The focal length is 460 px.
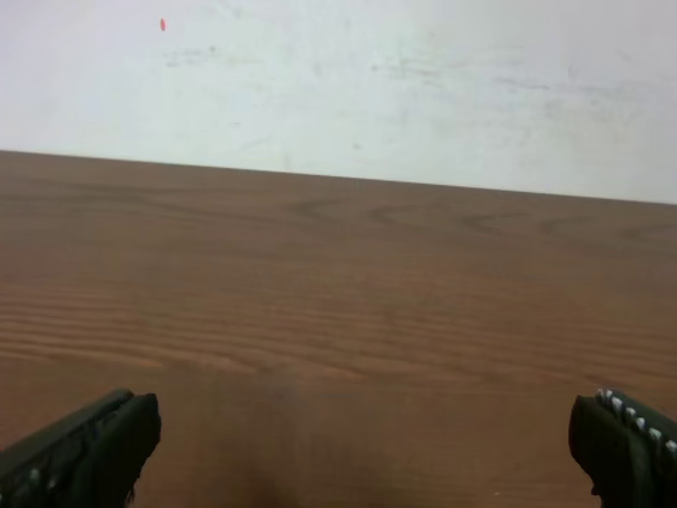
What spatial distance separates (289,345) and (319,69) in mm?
352

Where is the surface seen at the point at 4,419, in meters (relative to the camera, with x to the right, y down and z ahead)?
(-0.195, 0.097, 0.280)

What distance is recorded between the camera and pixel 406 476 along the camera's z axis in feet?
0.85

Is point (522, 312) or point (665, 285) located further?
point (665, 285)

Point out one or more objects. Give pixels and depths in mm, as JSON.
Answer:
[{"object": "white wall", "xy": [366, 76], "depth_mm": 549}]

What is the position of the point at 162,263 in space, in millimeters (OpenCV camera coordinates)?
(-158, 8, 424)

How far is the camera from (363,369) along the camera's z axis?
0.33 meters

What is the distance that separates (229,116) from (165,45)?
103 mm

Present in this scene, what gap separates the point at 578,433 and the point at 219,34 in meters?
0.56

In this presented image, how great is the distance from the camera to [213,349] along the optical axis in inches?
13.29

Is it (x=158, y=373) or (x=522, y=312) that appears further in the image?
(x=522, y=312)

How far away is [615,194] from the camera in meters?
0.61

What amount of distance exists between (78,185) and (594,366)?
1.850 ft

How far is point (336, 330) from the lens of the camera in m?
0.36

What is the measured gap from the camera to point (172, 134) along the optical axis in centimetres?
59.8

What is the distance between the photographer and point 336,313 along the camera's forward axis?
37.7 centimetres

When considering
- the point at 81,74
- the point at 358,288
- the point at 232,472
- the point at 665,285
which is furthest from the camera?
the point at 81,74

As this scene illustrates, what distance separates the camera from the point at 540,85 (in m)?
0.54
